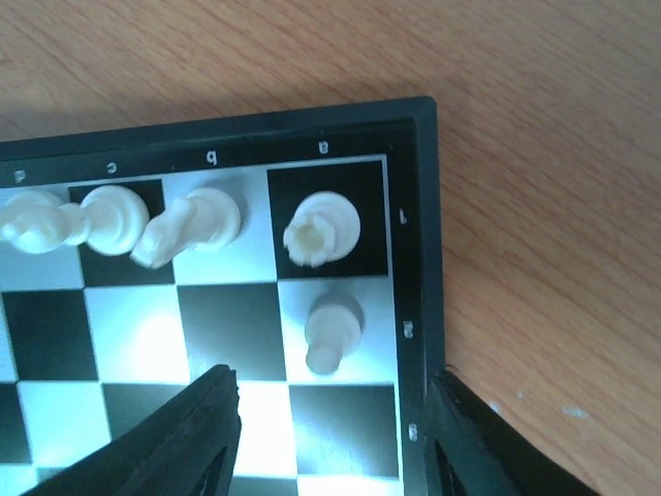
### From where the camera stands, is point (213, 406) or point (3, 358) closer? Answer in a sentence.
Of point (213, 406) and point (3, 358), the camera is closer to point (213, 406).

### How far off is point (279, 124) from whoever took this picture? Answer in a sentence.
Relative to the camera, point (279, 124) sits at a depth of 0.109 m.

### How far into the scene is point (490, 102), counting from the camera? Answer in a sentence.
Seen from the camera, point (490, 102) lies at a depth of 0.115 m.

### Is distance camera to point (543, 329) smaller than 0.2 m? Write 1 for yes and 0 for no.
1

